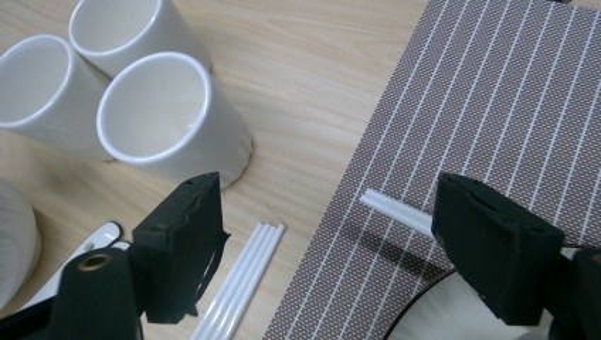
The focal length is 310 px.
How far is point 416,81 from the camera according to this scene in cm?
20.5

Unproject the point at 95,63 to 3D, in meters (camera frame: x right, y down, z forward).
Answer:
(-0.120, -0.063, 0.180)

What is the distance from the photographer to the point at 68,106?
0.173 meters

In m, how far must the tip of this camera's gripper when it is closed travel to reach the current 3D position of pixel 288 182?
0.089

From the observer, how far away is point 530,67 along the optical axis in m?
0.193

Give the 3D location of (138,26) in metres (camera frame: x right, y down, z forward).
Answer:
(-0.112, -0.099, 0.212)

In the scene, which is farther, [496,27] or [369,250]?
[496,27]

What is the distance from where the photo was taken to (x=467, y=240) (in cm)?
8.0

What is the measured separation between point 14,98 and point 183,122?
10.3cm

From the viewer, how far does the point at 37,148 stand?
0.819ft

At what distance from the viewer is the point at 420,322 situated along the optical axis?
14.3 centimetres

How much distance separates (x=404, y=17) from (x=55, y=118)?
0.234 m

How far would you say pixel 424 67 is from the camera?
0.681 ft

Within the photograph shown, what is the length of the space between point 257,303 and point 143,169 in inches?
3.87

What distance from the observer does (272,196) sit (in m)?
0.199

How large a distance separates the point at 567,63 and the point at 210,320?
26.8 cm

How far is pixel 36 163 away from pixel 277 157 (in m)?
0.200

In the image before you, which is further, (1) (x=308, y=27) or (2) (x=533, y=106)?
(1) (x=308, y=27)

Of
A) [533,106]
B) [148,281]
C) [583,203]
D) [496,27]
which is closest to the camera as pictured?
[148,281]

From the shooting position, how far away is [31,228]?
194 millimetres

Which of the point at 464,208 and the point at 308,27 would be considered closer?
the point at 464,208

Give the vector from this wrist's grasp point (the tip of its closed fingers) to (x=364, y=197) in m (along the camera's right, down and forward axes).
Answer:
(0.023, 0.007, 0.039)

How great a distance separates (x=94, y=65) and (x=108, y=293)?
7.39 inches

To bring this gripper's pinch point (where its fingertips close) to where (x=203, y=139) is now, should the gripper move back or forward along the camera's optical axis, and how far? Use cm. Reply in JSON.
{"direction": "forward", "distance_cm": 3.7}

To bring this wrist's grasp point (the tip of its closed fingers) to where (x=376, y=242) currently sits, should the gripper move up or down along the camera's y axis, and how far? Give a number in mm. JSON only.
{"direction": "down", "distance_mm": 36}

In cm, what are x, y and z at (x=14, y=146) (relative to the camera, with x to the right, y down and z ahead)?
(-23.7, -1.9, 25.5)

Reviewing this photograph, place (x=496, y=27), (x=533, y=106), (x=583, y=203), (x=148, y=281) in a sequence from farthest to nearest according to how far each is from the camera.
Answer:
(x=496, y=27), (x=533, y=106), (x=583, y=203), (x=148, y=281)
